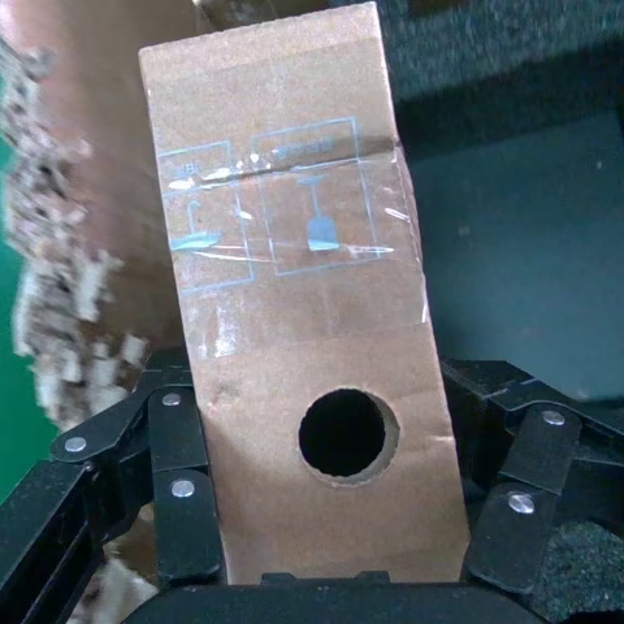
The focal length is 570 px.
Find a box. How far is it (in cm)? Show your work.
Position in the image: (280, 156)
Endpoints: (185, 330), (423, 289)
Size in pixels = √((423 − 185)² + (330 − 289)²) = 242 px
Actual size ≈ 5.2 cm
Distance from the camera = focal length × actual size ÷ size in pixels = 570 × 5.2 ÷ 242 = 12.2 cm
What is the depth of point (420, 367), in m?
0.12
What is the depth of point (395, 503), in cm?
12.1
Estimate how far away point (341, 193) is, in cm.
12.1
